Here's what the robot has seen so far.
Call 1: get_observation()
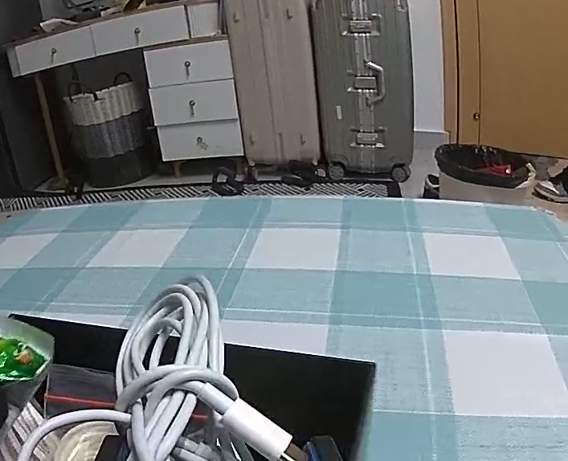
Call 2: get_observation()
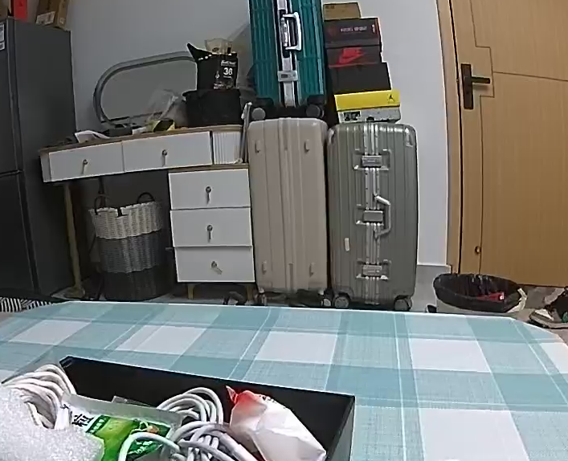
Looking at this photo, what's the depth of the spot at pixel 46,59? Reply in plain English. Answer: Estimated at 222.3 cm.
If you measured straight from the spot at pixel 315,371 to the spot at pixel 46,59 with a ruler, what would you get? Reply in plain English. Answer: They're about 240.4 cm apart.
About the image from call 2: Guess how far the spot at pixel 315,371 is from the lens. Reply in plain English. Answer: It's 42.3 cm away.
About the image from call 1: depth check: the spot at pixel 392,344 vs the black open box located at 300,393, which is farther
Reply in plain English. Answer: The spot at pixel 392,344 lies farther out.
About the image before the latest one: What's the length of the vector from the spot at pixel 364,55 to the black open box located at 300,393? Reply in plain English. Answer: Somewhere around 167.2 cm.
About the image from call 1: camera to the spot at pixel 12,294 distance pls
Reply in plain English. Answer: The spot at pixel 12,294 sits about 38.3 cm away.
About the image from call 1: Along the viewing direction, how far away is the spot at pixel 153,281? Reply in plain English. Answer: Somewhere near 38.4 cm.
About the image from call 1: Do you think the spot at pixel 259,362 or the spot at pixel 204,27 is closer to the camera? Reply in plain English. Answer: It looks like the spot at pixel 259,362 is nearer.
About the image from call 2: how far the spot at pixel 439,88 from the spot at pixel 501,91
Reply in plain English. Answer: Just about 31.1 cm.
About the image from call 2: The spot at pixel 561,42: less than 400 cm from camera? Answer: yep
